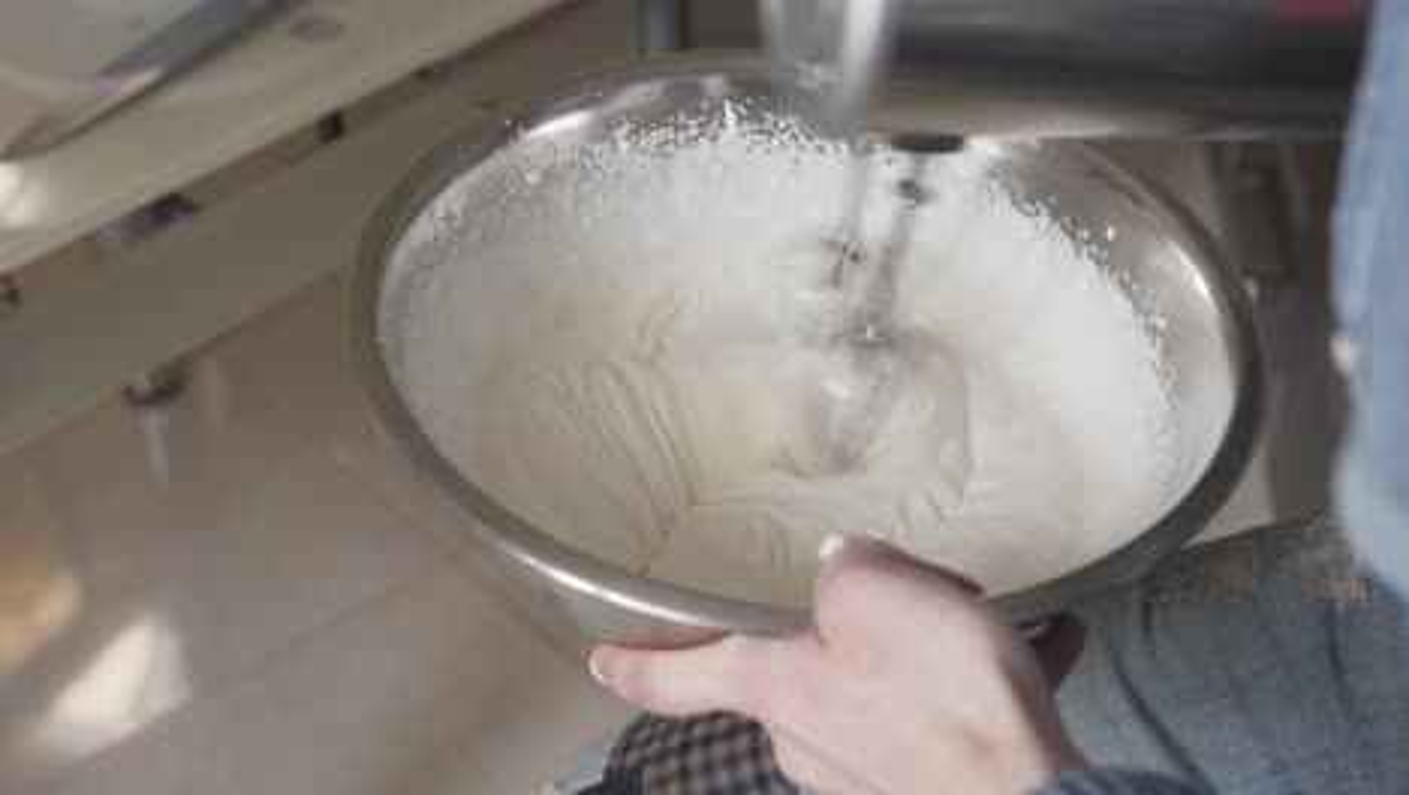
Prompt: Let me know the length of the stainless steel mixing bowl. (Unit: mm) A rough figure will do.
Response: My estimate is 275mm.

